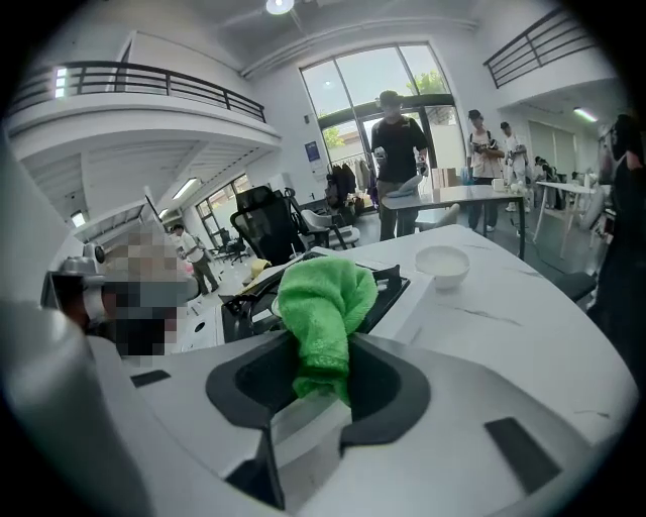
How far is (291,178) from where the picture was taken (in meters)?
3.548

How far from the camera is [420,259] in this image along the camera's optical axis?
0.833 feet

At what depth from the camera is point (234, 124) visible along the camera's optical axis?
1.912 meters

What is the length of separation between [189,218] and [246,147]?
411.1 centimetres

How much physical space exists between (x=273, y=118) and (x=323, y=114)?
1.258 m

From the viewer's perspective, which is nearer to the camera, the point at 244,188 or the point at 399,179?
the point at 399,179

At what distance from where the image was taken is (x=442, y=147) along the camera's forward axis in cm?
250.4

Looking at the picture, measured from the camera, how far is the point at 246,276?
10.094ft

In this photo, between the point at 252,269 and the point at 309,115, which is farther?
the point at 309,115

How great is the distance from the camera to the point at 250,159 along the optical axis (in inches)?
136.87

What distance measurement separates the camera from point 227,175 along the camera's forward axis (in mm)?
3827

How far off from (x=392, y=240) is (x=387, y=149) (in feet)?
3.819

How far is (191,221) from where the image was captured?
4.939m

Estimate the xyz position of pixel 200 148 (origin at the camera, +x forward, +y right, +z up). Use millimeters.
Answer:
(1877, -2087, 1841)

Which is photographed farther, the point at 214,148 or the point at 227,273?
the point at 227,273

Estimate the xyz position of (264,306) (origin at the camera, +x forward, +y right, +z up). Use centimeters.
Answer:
(20.3, -8.1, -7.2)

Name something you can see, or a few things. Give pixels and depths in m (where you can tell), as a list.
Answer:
- cloth (323, 303)
- bowl (443, 265): 0.224 m
- stove (389, 284): 0.166 m

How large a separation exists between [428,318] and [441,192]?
1291 mm
